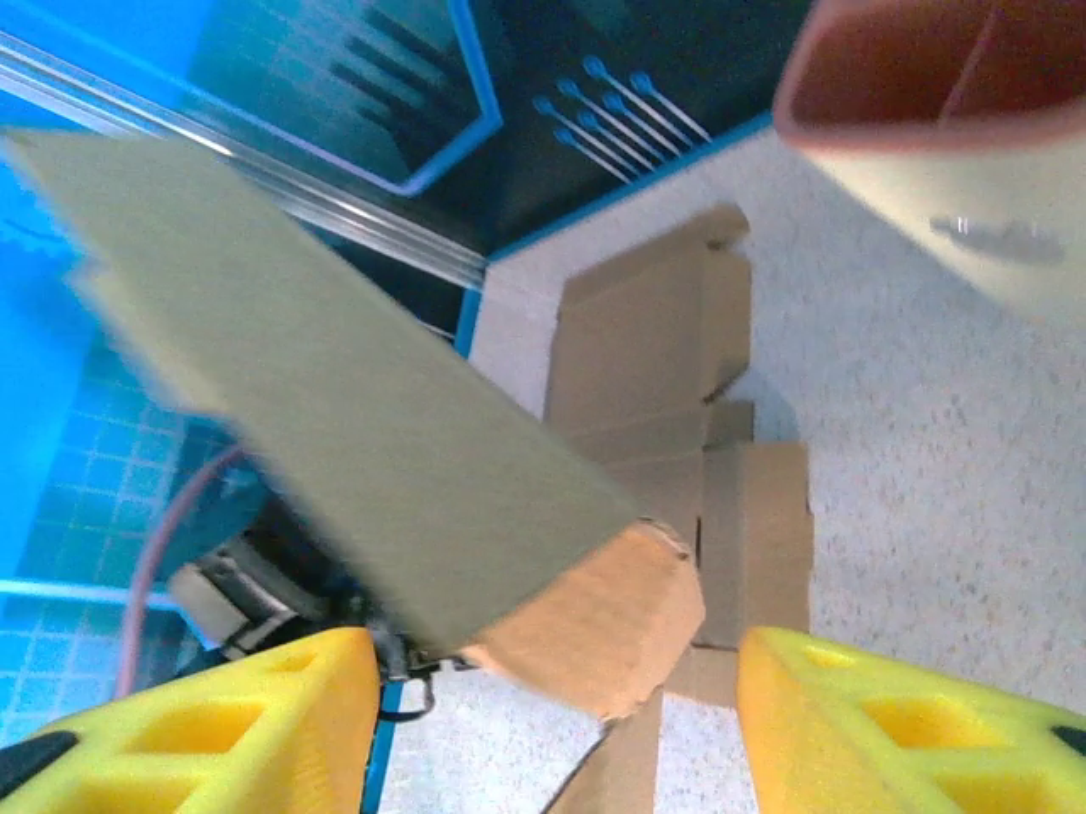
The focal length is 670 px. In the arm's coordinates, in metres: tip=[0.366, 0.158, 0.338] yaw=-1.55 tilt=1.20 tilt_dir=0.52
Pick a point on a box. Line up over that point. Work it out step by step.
Box: at (593, 618)
Going straight down, the gripper lands: right of the picture
Gap right in the picture ~ -0.013 m
Gap up in the picture ~ 0.010 m
Picture right, in the arm's axes = (cos(yaw), sin(yaw)) = (cos(-1.55), sin(-1.55)) = (0.021, -1.000)
Picture up, in the arm's axes = (-sin(yaw), cos(yaw)) = (1.000, 0.021)
Move = gap right * picture right + gap up * picture up = -0.013 * (0.021, -1.000) + 0.010 * (1.000, 0.021) = (0.010, 0.013) m
New position = tip + move = (0.366, 0.158) + (0.010, 0.013) = (0.376, 0.171) m
Length of the move = sqrt(0.010**2 + 0.013**2) = 0.016 m
Lined up before the move (within 0.02 m)? 0.016 < 0.02, so yes
